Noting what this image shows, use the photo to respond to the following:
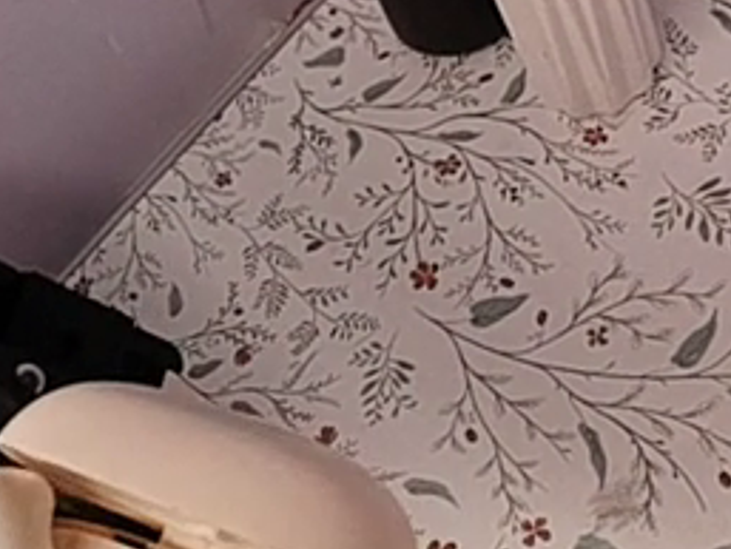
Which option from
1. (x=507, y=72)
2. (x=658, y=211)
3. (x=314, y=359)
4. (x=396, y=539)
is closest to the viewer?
(x=396, y=539)

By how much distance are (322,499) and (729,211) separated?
435 mm

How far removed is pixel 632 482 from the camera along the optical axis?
435 millimetres

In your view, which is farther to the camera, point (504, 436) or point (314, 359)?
point (314, 359)

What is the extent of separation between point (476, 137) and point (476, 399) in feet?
0.562

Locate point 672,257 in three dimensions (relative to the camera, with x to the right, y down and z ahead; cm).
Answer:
(15.9, -0.6, 48.7)

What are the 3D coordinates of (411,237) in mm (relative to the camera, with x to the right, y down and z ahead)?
(26, -21, 562)

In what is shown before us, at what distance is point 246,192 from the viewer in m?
0.637

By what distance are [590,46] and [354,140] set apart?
0.587 feet

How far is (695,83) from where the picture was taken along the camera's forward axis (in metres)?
0.534

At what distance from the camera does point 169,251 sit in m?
0.636

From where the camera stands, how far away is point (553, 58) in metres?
0.517

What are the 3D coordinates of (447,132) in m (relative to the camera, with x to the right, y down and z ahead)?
(0.051, -0.087, 0.593)

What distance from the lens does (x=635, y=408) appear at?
0.454 meters

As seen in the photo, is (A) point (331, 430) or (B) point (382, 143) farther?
(B) point (382, 143)

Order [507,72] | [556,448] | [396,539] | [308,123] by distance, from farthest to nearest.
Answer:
[308,123] > [507,72] > [556,448] > [396,539]

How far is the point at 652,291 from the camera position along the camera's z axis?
482 millimetres

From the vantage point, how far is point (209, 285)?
603 mm

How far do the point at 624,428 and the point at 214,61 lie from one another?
0.466 m

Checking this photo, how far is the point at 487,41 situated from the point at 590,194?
0.143m

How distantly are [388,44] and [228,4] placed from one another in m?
0.164

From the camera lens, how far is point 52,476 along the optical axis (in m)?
0.110
